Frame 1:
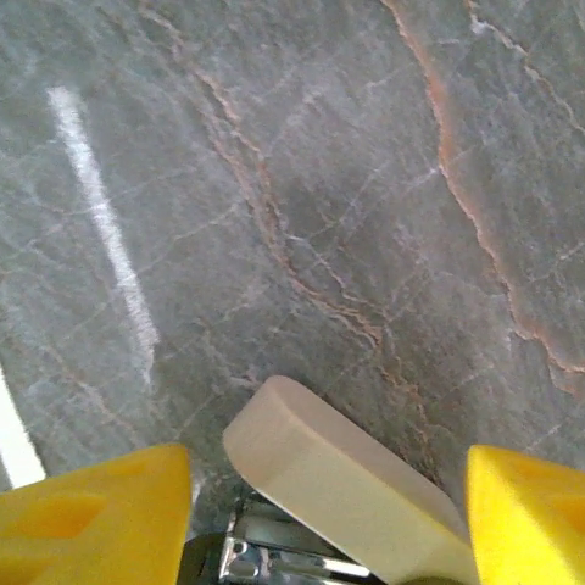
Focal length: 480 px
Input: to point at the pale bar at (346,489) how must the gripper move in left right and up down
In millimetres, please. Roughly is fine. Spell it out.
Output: Right four millimetres, then down five millimetres
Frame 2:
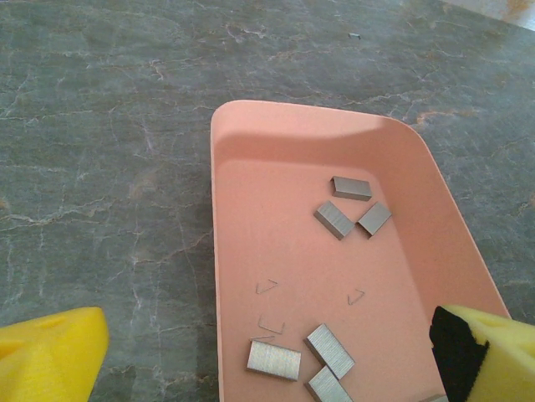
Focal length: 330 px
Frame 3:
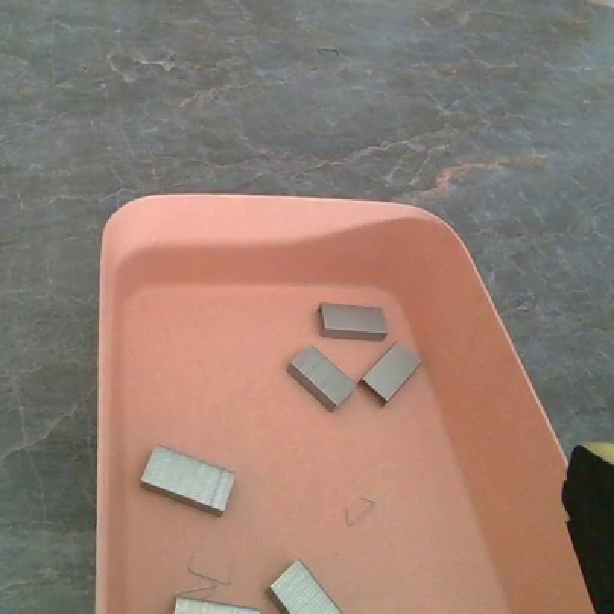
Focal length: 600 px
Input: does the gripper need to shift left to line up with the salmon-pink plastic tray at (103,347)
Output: Yes
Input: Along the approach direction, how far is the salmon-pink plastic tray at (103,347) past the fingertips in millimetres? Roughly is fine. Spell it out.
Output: Seventy-six millimetres
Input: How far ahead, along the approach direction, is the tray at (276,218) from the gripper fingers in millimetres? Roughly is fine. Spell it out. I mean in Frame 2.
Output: One hundred three millimetres
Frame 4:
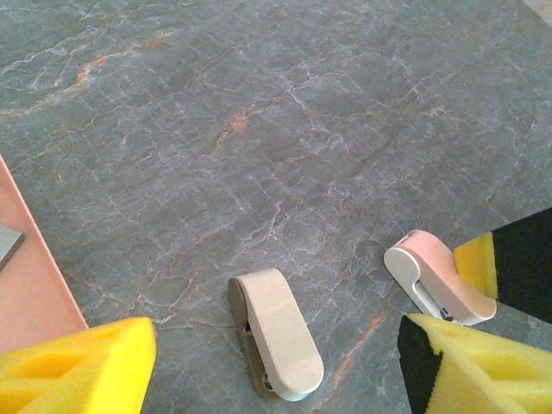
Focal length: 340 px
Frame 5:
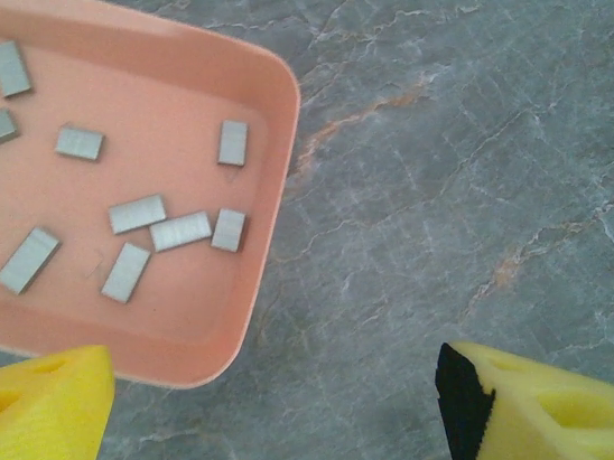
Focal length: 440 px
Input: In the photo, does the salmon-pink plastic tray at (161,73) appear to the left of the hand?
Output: Yes
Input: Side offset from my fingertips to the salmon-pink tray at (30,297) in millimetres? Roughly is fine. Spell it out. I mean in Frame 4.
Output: Left one hundred twenty-one millimetres
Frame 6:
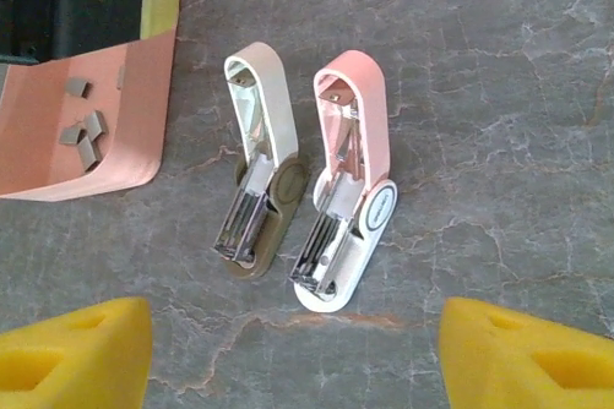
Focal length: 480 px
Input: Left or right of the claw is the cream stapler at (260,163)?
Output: Left
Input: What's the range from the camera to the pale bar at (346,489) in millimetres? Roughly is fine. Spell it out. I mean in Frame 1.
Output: Ninety-five millimetres
